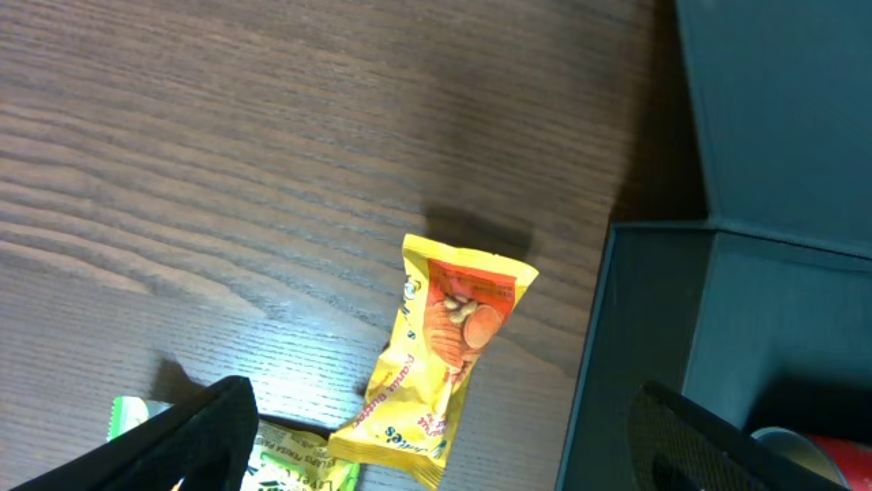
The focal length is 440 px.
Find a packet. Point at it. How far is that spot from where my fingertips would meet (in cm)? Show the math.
Where the fingertips would meet: at (435, 402), depth ≈ 9.5 cm
Packet: at (468, 284), depth ≈ 20.0 cm
Forward = object depth - fingertip depth = 20.0 - 9.5 = 10.5 cm
Right of the fingertips ≈ 1.4 cm
Down from the fingertips ≈ -1.6 cm
Distance = sqrt(forward^2 + right^2 + down^2) = sqrt(10.5^2 + 1.4^2 + (-1.6)^2) = 10.7 cm
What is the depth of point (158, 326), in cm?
22.9
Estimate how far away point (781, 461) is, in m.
0.061
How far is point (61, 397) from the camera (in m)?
0.228
